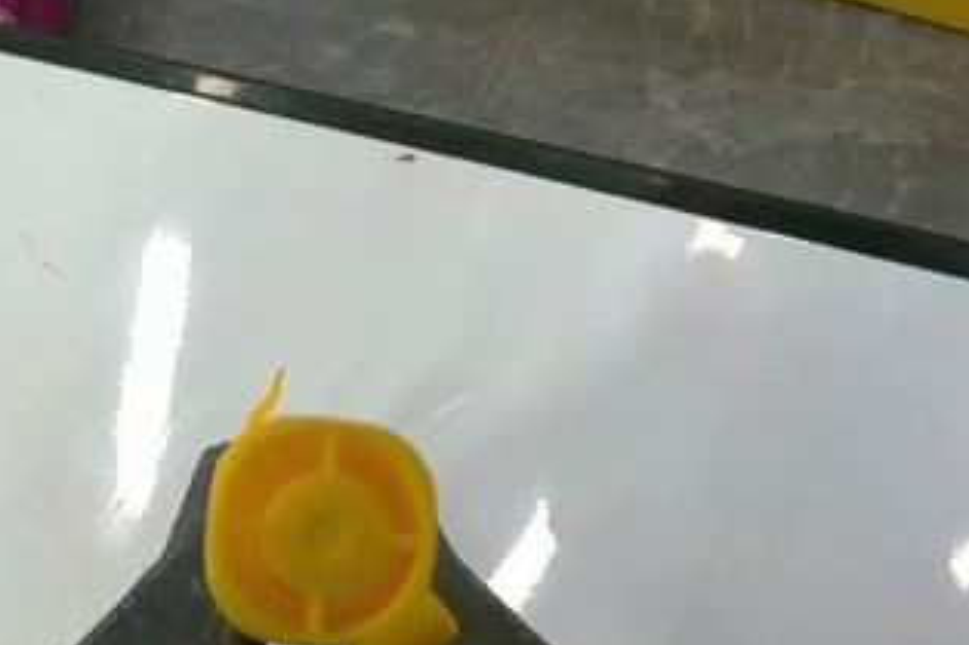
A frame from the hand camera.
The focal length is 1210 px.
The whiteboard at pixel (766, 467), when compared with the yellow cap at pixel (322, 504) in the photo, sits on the right.
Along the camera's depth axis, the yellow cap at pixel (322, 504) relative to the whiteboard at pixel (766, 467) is closer.
